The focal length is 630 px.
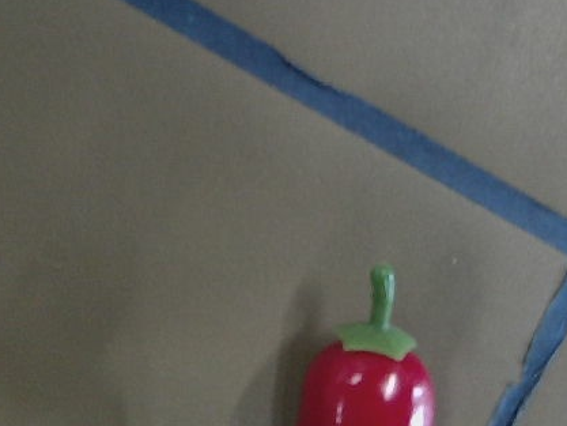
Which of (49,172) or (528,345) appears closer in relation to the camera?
(49,172)

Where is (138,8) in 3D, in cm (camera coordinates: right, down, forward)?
(-3.9, -5.5, 17.0)

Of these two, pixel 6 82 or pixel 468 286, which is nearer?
pixel 6 82

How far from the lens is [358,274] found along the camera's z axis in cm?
18.0

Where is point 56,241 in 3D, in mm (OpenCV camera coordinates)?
(-60, 8, 167)

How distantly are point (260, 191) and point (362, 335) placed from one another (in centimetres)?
4.8

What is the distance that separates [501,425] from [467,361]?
0.022 meters

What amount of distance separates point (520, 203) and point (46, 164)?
13.5 cm

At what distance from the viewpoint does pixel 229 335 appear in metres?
0.175

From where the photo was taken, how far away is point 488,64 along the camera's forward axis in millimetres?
186

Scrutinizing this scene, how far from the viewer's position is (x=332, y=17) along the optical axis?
0.178m

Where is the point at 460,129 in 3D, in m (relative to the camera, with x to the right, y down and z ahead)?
(0.052, -0.024, 0.185)

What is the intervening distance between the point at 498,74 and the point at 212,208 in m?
0.093

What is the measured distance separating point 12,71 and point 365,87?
0.095m

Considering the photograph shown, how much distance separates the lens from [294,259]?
177 millimetres

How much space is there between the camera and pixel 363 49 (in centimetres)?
18.0

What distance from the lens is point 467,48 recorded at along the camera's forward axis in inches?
7.28

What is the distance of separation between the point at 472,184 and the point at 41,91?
0.402 ft

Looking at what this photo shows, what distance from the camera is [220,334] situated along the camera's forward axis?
6.86 inches

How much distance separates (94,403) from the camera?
0.169 metres
